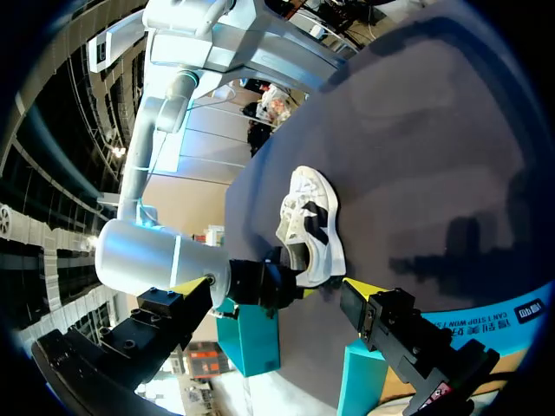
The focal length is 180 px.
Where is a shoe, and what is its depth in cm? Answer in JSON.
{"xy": [307, 231], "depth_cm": 35.8}
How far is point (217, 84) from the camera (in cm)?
64.6
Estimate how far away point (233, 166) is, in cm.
260.2
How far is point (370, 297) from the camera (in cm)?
7.4
